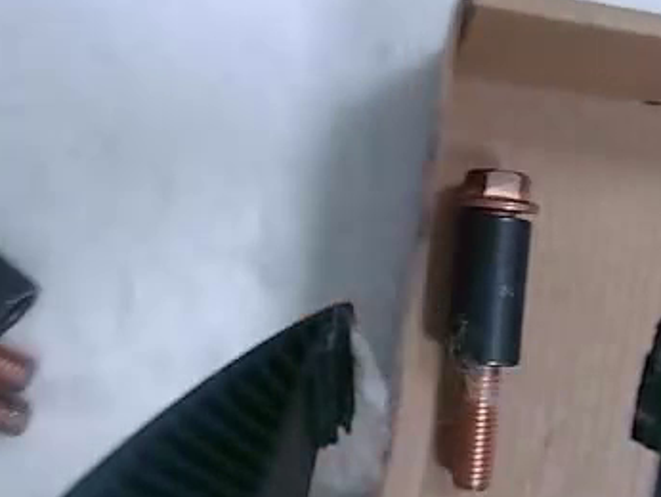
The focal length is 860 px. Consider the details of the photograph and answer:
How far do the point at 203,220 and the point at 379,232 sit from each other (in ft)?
0.143

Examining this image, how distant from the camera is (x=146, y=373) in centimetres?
21.7

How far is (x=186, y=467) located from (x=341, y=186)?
12.3 cm

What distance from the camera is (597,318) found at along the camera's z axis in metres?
0.209

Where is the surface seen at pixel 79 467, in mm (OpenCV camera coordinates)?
(-60, 52, 217)

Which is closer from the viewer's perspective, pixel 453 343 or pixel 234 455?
pixel 234 455

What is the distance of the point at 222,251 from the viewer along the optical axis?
21.6cm

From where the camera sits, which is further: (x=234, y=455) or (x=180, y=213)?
(x=180, y=213)

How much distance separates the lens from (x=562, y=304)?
209mm

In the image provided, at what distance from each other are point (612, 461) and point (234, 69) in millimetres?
134

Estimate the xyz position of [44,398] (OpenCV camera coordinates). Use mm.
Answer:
(-68, 36, 218)

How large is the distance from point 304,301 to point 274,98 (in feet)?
0.168

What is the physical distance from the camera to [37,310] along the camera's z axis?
0.218 m

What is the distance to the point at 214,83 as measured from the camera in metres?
0.217

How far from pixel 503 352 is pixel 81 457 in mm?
104

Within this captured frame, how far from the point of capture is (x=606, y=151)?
0.209 meters

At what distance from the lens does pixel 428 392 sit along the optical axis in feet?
0.690

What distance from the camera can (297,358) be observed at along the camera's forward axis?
123mm

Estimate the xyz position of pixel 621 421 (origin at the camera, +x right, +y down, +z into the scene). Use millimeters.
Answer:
(71, 42, 208)

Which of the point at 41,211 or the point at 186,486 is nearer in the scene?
the point at 186,486
